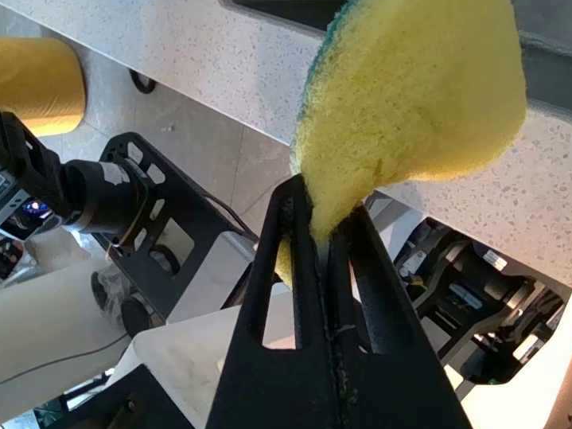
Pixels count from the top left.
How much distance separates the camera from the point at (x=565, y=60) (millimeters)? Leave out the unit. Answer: 479
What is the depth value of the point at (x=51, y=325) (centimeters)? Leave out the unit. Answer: 176.8
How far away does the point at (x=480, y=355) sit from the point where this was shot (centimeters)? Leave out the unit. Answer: 114.1
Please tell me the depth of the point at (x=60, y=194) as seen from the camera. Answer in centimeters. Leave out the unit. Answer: 53.8
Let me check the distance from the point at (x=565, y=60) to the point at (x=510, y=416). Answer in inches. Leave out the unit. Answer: 33.2
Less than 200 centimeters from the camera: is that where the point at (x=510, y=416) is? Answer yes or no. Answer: yes
